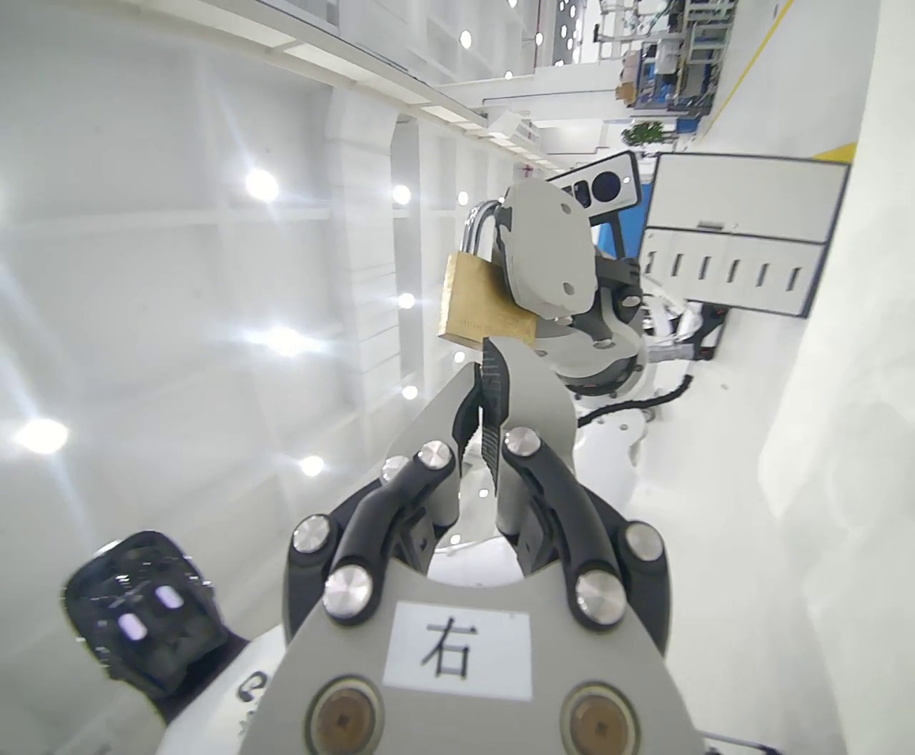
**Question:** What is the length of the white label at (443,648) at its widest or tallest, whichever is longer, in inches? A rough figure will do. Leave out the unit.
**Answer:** 1

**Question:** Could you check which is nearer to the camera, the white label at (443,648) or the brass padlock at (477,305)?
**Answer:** white label

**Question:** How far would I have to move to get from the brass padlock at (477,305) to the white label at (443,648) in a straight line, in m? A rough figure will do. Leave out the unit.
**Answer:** 0.13

